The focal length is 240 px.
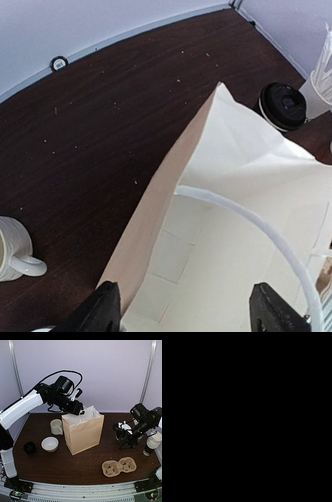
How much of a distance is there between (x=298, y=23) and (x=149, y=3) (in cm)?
40.1

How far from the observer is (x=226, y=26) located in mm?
552

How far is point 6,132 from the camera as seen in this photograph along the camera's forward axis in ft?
1.247

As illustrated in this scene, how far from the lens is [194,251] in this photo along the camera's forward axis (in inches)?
13.59

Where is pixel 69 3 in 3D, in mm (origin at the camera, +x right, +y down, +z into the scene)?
(-183, -298, 351)

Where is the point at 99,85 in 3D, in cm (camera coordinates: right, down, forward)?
(-13.0, -15.5, 43.6)

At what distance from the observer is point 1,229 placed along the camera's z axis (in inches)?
10.06

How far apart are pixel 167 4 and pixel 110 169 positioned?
16.81 inches

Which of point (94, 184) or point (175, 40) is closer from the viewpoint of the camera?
point (94, 184)

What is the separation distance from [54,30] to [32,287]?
1.497ft

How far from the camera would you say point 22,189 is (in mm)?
354

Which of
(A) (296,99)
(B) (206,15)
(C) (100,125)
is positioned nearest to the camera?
(A) (296,99)

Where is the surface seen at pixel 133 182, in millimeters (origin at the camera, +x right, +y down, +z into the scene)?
(-54, 27, 386)

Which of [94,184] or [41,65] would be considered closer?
[94,184]

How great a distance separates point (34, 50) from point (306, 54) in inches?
26.72

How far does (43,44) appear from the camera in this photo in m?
0.392

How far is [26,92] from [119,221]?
1.032ft

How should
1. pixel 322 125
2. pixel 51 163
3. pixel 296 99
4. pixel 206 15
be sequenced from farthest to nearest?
pixel 206 15
pixel 322 125
pixel 51 163
pixel 296 99

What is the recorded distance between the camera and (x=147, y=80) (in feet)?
1.490

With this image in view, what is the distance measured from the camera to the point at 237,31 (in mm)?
554

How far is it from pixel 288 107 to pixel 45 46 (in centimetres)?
46.4

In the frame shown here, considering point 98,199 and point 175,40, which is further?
point 175,40

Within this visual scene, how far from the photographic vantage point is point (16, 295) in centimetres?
29.8
